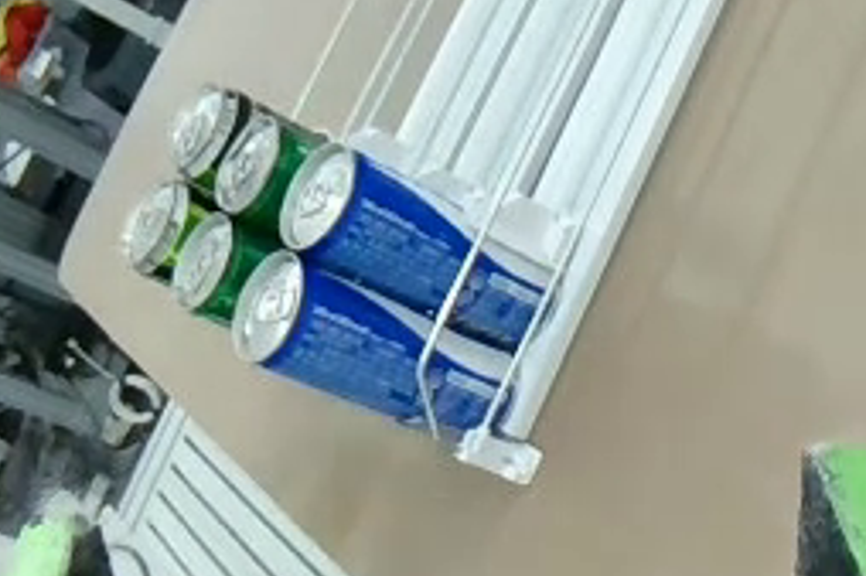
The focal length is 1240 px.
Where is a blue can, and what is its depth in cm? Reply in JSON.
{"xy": [366, 226], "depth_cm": 52.9}
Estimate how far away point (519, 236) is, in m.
0.617
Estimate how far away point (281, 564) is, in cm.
93.6
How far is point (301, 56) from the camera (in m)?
0.933
